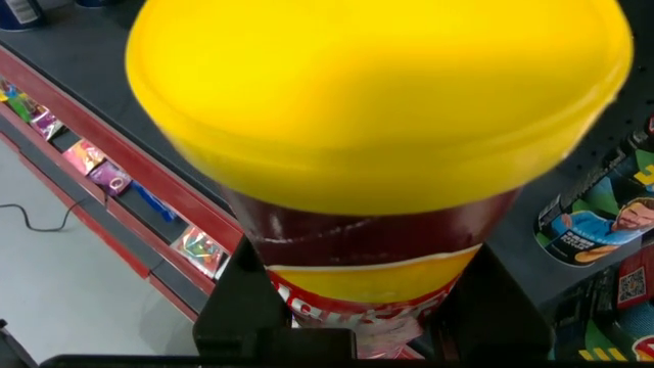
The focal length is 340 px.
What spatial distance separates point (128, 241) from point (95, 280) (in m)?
0.156

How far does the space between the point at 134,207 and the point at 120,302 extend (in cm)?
47.5

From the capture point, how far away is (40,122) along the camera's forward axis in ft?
3.074

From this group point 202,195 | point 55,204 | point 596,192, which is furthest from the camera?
point 55,204

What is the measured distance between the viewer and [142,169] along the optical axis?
386 mm

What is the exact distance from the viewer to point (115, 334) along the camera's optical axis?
1036 mm

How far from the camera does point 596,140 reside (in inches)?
14.61

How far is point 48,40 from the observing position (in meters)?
0.507

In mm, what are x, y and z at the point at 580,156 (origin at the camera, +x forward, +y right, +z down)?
(390, 295, -33)

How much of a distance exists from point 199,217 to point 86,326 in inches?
39.35

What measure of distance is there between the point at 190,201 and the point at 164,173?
4.8 cm

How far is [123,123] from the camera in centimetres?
40.9

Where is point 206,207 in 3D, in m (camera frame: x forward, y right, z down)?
(0.349, -0.121, 0.022)

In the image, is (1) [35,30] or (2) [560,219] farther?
(1) [35,30]

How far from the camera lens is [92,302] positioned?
1085mm

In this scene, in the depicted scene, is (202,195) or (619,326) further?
(202,195)

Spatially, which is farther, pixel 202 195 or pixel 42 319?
pixel 42 319

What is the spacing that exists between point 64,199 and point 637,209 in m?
1.546

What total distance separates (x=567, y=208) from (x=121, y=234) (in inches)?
49.72

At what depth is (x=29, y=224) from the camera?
1.228 m

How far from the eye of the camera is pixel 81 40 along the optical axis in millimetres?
512

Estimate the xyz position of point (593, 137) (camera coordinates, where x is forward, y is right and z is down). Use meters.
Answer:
(0.373, 0.296, -0.053)

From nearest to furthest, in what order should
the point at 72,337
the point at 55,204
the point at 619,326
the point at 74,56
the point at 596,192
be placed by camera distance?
the point at 619,326 → the point at 596,192 → the point at 74,56 → the point at 72,337 → the point at 55,204
